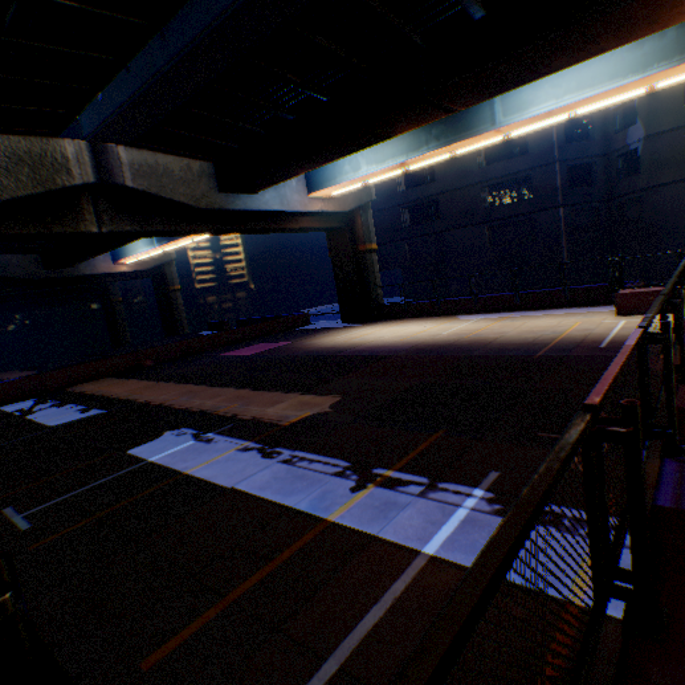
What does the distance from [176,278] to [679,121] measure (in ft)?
142

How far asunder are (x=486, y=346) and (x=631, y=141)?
21795 mm

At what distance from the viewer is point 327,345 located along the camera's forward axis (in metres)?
20.7

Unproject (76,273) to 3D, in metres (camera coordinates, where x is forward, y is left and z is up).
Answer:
(38.15, 22.97, 5.97)

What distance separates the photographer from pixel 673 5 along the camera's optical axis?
852cm

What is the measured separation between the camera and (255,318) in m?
36.6

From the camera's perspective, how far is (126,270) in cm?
4114

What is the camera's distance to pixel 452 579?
4192 millimetres

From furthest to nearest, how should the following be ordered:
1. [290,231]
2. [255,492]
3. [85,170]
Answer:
[290,231], [85,170], [255,492]

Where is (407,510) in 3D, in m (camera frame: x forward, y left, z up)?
(5.52, -0.86, -2.20)

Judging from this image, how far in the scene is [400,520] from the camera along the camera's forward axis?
5.35 m

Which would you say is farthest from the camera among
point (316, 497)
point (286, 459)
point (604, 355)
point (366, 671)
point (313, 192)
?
point (313, 192)

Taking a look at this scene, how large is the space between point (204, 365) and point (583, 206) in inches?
1060

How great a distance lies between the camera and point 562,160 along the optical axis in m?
28.1

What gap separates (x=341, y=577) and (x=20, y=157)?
1589 cm

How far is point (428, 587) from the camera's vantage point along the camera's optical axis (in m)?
4.15

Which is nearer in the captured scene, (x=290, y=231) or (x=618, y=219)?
(x=290, y=231)

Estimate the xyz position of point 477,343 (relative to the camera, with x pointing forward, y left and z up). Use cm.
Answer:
(1509, -492, -6)

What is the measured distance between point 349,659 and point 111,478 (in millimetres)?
6676

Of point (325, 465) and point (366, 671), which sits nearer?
point (366, 671)

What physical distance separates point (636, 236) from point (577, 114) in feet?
53.0

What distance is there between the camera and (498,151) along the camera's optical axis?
31.1m

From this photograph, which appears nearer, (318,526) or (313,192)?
(318,526)
